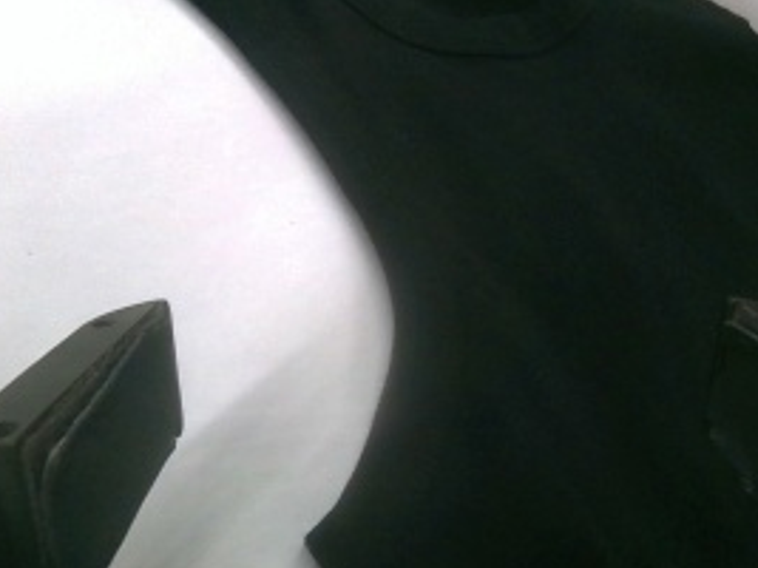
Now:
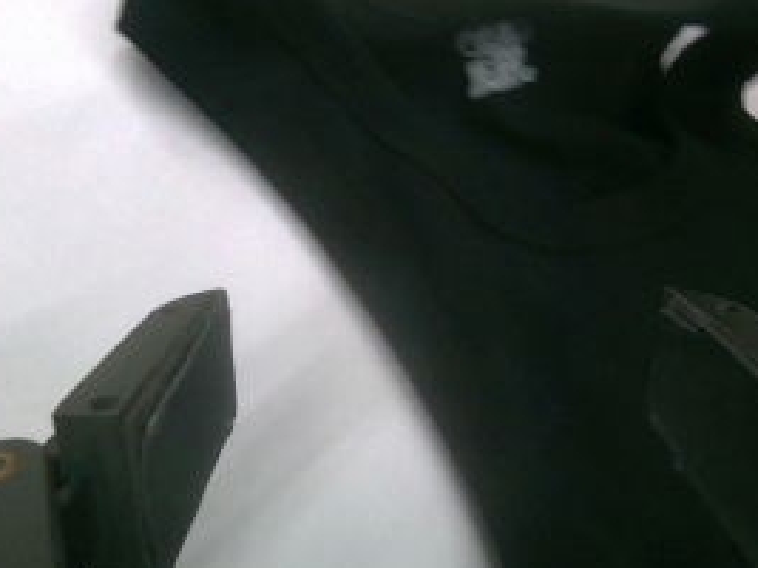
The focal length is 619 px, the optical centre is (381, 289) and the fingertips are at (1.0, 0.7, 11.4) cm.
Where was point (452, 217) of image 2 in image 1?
[353, 21]
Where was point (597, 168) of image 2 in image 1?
out of view
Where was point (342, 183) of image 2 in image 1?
out of view
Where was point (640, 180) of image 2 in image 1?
[529, 7]
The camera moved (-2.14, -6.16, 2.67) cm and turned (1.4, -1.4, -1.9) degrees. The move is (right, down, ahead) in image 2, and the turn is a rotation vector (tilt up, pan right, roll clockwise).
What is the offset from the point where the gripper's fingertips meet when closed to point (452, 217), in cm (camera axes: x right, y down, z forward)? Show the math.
In image 1: (353, 21)
Lens distortion: small
With the camera's turn undone = (353, 21) rotated by (-1.4, 1.4, 1.9) degrees = (377, 38)
Parallax in y = 38 − 217 = -179 px
Pixels from centre = 38 − 289 = -251 px
Depth = (focal length × move down − pixels from centre × move ahead) / parallax = (619 × (-6.16) − (-251) × 2.67) / (-179) = (-3813.04 − (-670.17)) / (-179) = -3142.87 / (-179) = 17.6 cm
Right of the camera = (x − centre x) × depth / focal length = (452 − 381) × 17.6 / 619 = 2.0 cm
Down from the camera = (y − centre y) × depth / focal length = (217 − 289) × 17.6 / 619 = -2.0 cm
Offset = (right, down, depth) − fingertips = (2.0, -2.0, 17.6) − (1.0, 0.7, 11.4) = (1.0, -2.7, 6.2) cm
Between the fingers? no
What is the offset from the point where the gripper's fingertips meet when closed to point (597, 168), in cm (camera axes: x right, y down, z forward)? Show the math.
In image 1: out of view, so can't triangulate
Estimated depth ≈ 20.0 cm
Right of the camera = (x − centre x) × depth / focal length = (597 − 381) × 20.0 / 619 = 7.0 cm
Down from the camera = (y − centre y) × depth / focal length = (168 − 289) × 20.0 / 619 = -3.9 cm
Offset = (right, down, depth) − fingertips = (7.0, -3.9, 20.0) − (1.0, 0.7, 11.4) = (6.0, -4.6, 8.6) cm
Between the fingers? no
